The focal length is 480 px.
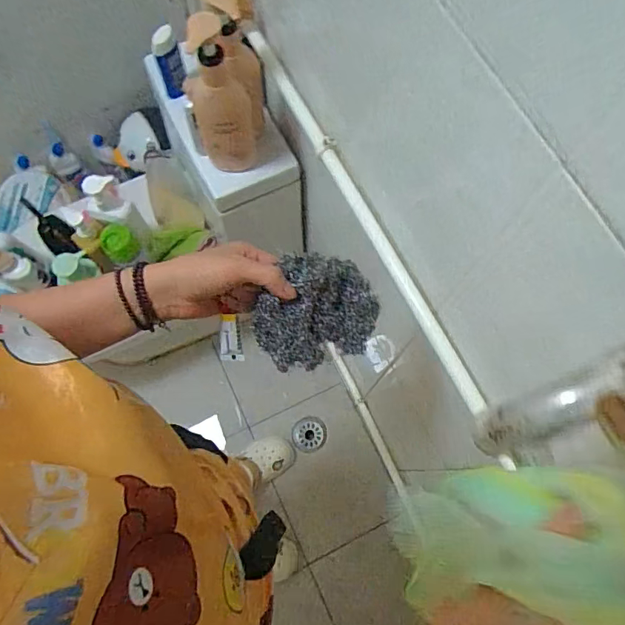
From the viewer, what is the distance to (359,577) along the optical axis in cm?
123.5

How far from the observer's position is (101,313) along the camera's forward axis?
1.404 ft

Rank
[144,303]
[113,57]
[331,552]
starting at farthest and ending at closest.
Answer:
1. [331,552]
2. [113,57]
3. [144,303]

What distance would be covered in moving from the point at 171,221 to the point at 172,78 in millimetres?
301

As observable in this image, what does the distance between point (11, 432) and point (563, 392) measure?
27.5 centimetres

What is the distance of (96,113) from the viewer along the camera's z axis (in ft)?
4.142

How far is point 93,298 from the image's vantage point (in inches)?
16.54

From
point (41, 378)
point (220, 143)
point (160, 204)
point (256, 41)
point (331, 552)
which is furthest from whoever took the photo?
point (331, 552)

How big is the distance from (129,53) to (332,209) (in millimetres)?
707

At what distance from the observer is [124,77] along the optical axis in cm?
118.0

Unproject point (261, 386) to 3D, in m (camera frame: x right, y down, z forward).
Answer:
(-0.149, 0.214, 1.388)

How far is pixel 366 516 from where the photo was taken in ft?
4.215

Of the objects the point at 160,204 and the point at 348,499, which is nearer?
the point at 160,204

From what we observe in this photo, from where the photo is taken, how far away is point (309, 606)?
122.4 cm

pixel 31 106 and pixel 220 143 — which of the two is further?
pixel 31 106

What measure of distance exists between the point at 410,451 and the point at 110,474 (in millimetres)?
985

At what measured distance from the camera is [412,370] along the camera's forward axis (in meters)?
1.159

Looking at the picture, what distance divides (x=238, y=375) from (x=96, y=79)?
849mm

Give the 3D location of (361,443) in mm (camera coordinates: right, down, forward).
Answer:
(138, 366, 1340)

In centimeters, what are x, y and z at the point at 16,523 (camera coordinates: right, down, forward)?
(-13.4, 9.5, 21.6)

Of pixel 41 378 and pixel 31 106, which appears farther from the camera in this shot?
pixel 31 106

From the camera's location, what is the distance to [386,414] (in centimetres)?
117.6

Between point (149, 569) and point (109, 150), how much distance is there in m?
1.333
